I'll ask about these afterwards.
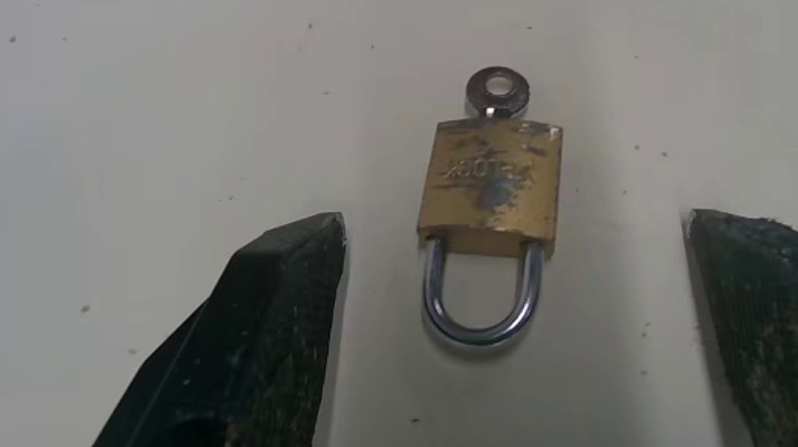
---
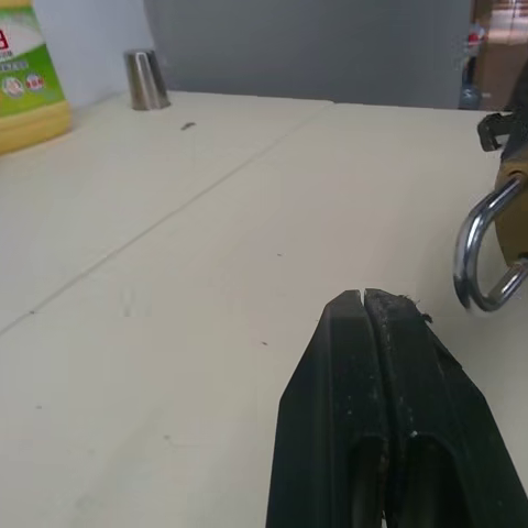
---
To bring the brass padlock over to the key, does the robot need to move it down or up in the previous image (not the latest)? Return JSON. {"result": "up"}
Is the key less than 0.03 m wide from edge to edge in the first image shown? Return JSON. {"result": true}
